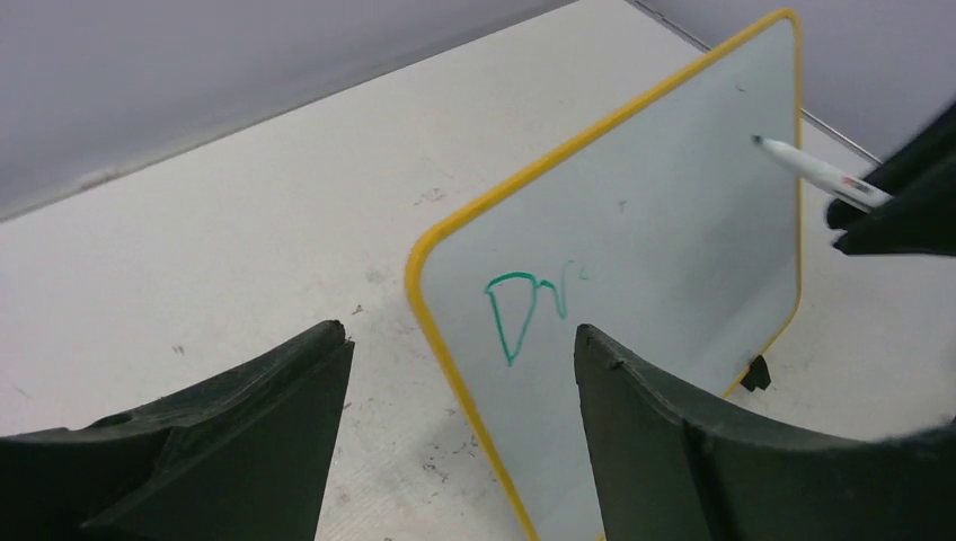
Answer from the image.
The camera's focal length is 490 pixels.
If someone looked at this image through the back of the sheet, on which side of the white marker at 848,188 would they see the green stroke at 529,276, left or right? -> right
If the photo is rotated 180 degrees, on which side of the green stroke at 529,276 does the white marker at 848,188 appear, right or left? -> left
